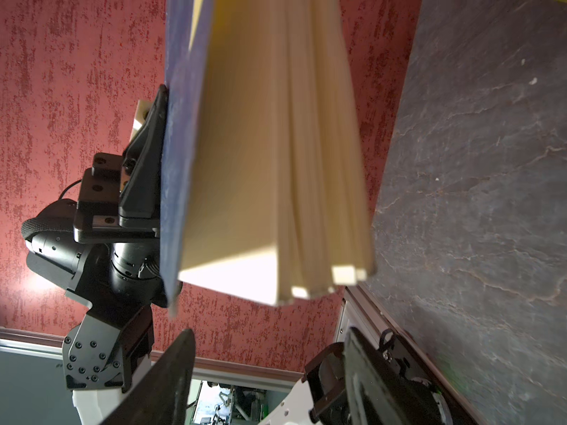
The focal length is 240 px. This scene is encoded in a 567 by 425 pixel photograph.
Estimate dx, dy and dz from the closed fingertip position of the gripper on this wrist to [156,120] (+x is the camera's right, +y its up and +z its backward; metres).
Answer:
(-0.072, 0.102, -0.049)

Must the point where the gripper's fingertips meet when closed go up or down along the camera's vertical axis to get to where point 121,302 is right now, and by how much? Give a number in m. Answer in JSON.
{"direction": "down", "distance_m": 0.037}

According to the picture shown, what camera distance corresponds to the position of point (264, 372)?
2.043ft

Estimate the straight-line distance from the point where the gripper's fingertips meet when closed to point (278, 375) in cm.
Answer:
62.9

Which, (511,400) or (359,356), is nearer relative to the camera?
(359,356)

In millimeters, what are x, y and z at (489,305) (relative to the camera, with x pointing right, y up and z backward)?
(211, -89, -266)

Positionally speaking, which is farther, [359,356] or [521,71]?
[521,71]

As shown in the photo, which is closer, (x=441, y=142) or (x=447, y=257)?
(x=447, y=257)

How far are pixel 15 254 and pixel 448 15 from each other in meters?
0.988

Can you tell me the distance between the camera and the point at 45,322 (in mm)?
558

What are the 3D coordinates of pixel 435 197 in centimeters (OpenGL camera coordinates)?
(21.8, 2.1, -36.3)

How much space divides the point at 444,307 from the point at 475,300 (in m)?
0.044

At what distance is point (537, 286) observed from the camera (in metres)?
0.229

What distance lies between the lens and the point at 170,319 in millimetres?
585

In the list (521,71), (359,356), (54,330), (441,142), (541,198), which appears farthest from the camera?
(54,330)

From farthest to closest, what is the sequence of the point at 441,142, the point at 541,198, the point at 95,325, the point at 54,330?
1. the point at 54,330
2. the point at 441,142
3. the point at 541,198
4. the point at 95,325

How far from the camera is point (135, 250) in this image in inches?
7.48

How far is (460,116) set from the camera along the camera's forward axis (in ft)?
1.111

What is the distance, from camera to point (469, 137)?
321 mm

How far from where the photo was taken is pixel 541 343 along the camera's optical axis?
22.1cm

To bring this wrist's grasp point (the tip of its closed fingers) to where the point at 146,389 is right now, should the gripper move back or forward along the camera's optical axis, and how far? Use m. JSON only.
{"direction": "back", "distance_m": 0.030}

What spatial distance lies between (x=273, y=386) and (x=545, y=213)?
614 mm

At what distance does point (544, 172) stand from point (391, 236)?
23.5cm

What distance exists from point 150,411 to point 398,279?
1.393ft

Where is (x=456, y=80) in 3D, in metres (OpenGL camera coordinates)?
(0.244, 0.176, -0.355)

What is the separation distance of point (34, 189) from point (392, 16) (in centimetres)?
87.4

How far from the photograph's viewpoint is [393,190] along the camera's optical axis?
470 millimetres
